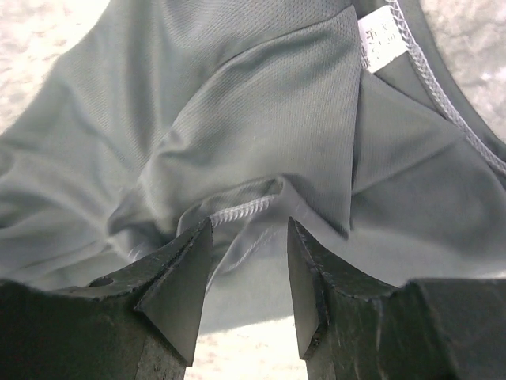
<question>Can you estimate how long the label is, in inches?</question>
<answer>0.9 inches</answer>
